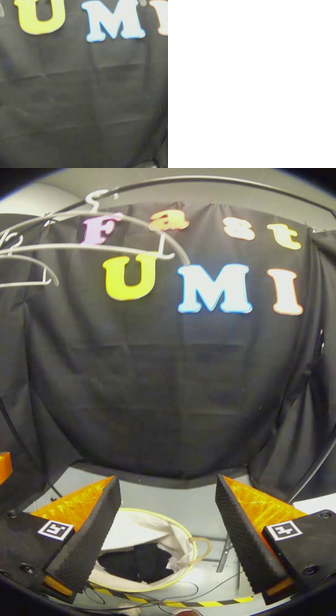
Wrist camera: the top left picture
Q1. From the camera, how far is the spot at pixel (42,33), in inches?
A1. 32.6 in

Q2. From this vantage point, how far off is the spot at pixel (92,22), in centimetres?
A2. 83.6 cm

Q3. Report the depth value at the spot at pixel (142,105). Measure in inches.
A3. 35.7 in

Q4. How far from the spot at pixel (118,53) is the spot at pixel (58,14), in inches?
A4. 15.1 in

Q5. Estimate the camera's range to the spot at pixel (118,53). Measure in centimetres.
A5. 85.9 cm

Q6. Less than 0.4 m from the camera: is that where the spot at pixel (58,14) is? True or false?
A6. False

